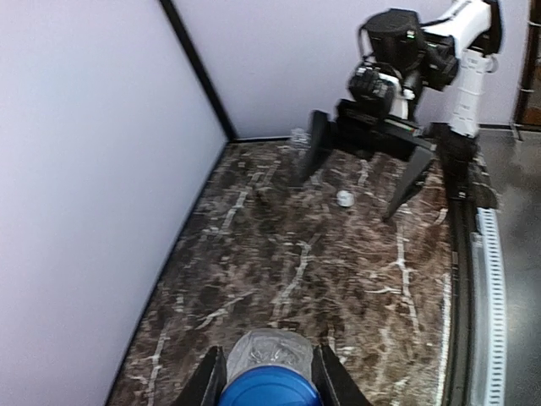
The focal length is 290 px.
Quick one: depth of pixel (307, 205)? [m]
The depth is 0.752 metres.
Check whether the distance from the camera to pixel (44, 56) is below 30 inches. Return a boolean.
True
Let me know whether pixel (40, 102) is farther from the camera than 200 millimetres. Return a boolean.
True
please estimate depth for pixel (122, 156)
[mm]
Maybe 657 millimetres.
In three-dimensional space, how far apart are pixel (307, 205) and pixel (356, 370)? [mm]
Roughly 425 millimetres.
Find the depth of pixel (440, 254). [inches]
Its depth is about 21.3 inches.
